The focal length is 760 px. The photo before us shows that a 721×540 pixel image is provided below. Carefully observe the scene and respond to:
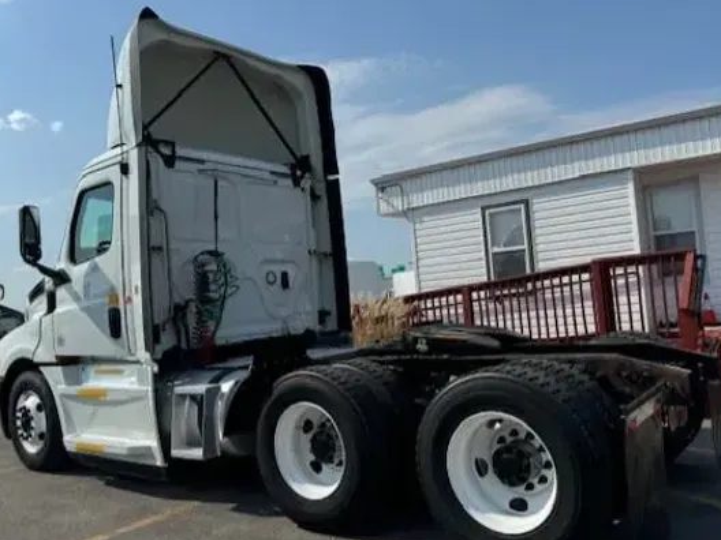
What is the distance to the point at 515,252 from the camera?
502 inches

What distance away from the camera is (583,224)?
12.0 m

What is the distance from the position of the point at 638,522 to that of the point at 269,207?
168 inches

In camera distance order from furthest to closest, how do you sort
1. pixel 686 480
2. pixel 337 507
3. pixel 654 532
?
pixel 686 480, pixel 337 507, pixel 654 532

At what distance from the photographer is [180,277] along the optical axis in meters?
6.10

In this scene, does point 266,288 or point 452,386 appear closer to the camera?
point 452,386

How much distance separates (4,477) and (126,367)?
6.90 feet

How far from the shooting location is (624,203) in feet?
38.0

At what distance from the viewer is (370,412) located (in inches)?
180

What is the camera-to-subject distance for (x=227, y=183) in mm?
6493

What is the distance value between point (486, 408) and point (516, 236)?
29.6 ft

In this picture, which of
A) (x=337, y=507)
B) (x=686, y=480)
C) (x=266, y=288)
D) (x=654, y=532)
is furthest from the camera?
(x=266, y=288)

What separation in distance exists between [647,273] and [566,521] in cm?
575

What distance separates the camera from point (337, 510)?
15.2ft

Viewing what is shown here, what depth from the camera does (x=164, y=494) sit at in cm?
612

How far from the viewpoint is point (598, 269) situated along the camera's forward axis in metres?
8.77

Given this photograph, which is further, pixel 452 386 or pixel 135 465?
pixel 135 465

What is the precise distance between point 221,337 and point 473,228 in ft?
24.7

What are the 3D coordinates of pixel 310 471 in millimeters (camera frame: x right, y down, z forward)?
(-328, 1324, 4977)

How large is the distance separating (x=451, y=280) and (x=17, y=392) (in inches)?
311

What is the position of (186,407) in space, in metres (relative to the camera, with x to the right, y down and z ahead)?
(-1.27, 1.00, 5.55)

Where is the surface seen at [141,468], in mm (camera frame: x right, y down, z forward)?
(-1709, 1549, 5907)

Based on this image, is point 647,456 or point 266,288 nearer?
point 647,456
